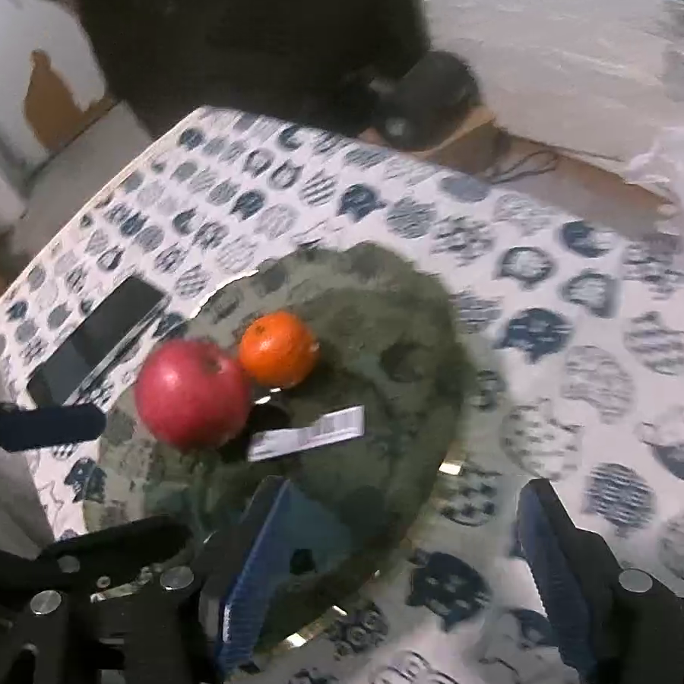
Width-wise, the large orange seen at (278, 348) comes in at 2 in.
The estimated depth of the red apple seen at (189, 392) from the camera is 10 in.
